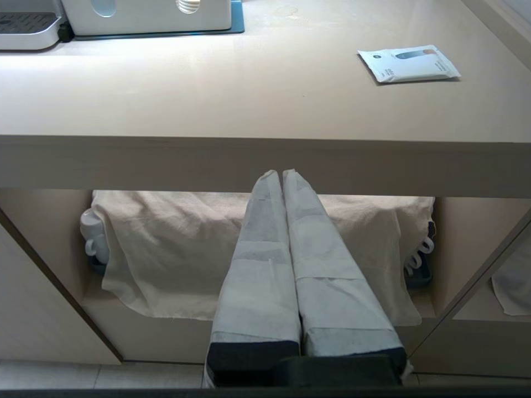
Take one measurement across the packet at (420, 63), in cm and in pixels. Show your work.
Real size ~ 11.9 cm
Edges: (369, 67), (449, 61)
Size in pixels = sqrt((449 - 369)**2 + (67 - 61)**2) = 80 px
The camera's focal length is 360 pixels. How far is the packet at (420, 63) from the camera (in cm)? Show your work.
Depth = focal length * real size / size in pixels = 360 * 11.9 / 80 = 53.5 cm
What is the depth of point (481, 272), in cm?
64.0
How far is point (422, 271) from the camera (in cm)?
80.1
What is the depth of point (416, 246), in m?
0.749
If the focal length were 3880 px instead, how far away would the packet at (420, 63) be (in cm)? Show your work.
Depth = focal length * real size / size in pixels = 3880 * 11.9 / 80 = 577.1 cm
